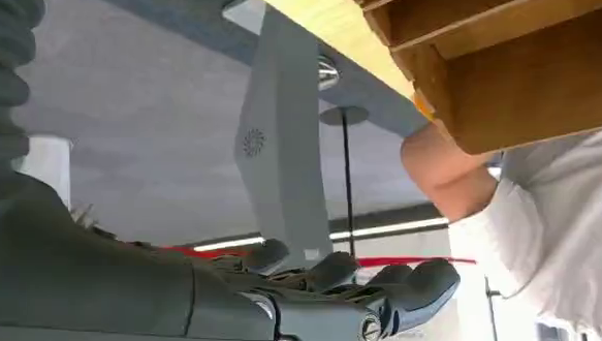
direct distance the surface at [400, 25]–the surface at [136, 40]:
1.7 m
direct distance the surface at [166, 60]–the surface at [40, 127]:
1.2 m
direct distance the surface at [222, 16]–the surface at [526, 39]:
1.5 m
